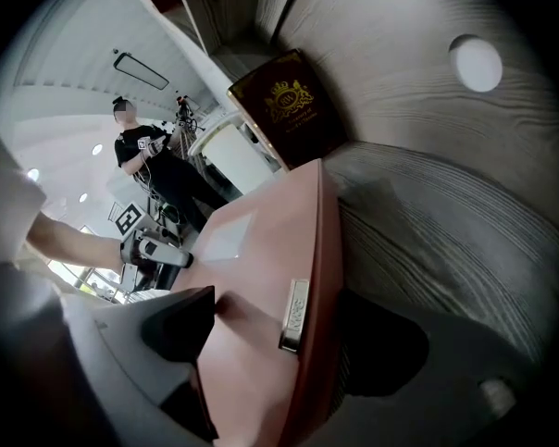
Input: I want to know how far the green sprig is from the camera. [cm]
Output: No green sprig visible.
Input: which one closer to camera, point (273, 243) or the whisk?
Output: No whisk in this image.
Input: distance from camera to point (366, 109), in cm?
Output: Roughly 17.3 cm.
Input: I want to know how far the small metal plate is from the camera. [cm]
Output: Roughly 6.9 cm.
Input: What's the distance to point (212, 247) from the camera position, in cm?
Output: Roughly 15.6 cm.
